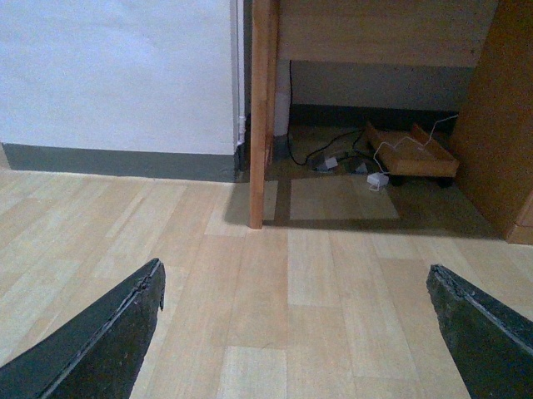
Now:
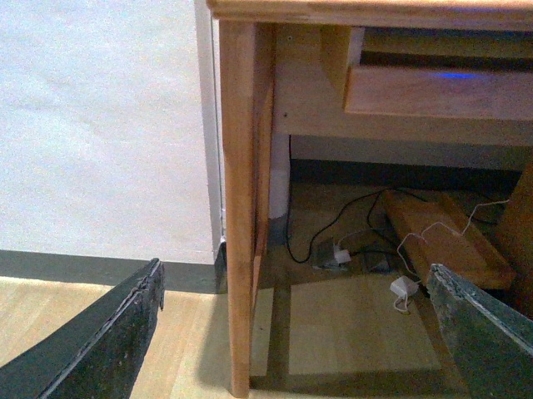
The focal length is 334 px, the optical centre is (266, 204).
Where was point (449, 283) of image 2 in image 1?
on the gripper
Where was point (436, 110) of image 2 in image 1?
moved
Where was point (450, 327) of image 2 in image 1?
on the gripper
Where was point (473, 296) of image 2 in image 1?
on the gripper
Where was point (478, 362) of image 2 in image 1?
on the gripper
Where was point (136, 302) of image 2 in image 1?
on the gripper
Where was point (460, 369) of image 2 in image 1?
on the gripper
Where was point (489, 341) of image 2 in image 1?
on the gripper
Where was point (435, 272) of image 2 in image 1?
on the gripper
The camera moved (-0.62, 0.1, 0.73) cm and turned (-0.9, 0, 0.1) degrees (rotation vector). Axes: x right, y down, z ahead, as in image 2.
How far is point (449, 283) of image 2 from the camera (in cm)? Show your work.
Match in image 1: it moves with the camera, so can't triangulate
Depth by eye ≈ 9.1 cm
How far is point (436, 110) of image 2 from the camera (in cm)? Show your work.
Match in image 1: it moved, so can't triangulate
Depth by eye ≈ 33.2 cm
